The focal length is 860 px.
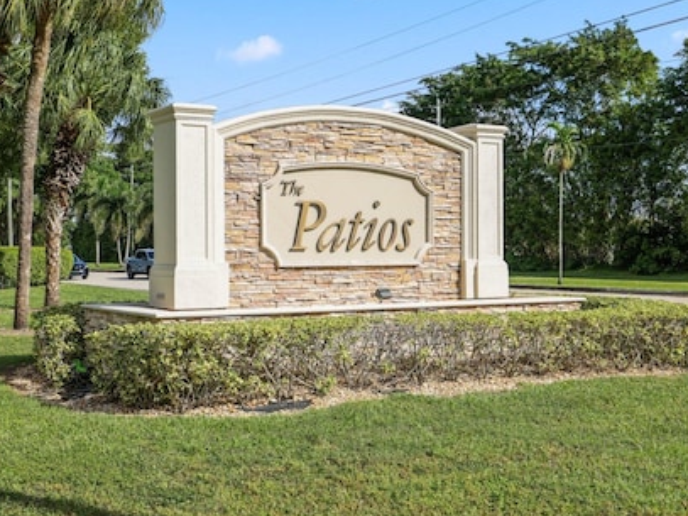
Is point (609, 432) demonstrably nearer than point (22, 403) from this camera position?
Yes

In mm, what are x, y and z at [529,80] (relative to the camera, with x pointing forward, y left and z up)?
(46808, -10026, 9601)

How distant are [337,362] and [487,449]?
2409 mm

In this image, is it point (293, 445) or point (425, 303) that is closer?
point (293, 445)

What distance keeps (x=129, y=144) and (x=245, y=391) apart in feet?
53.2

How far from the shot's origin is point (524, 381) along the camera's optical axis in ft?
30.1

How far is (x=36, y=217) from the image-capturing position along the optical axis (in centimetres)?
4951

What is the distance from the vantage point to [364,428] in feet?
22.4

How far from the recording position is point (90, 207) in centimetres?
5676

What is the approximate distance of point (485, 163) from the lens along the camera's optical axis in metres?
11.2

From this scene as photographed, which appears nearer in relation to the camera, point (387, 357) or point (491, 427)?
point (491, 427)

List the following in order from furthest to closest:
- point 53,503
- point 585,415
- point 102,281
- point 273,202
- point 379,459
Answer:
point 102,281 → point 273,202 → point 585,415 → point 379,459 → point 53,503

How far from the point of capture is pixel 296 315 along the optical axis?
9.23 meters

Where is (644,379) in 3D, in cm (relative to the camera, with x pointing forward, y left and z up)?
(936, -319, -129)

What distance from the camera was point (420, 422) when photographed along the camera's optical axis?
7.09 metres

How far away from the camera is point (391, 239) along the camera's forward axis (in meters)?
10.5

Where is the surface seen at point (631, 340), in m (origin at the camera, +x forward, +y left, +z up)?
(9.85, -3.21, -0.92)

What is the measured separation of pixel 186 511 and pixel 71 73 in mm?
14500

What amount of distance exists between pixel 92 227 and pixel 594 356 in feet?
186

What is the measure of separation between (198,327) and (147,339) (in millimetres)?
464

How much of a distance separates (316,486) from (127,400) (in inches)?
123

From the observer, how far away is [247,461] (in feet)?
19.2

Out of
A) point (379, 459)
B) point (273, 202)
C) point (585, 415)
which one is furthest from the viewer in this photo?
point (273, 202)
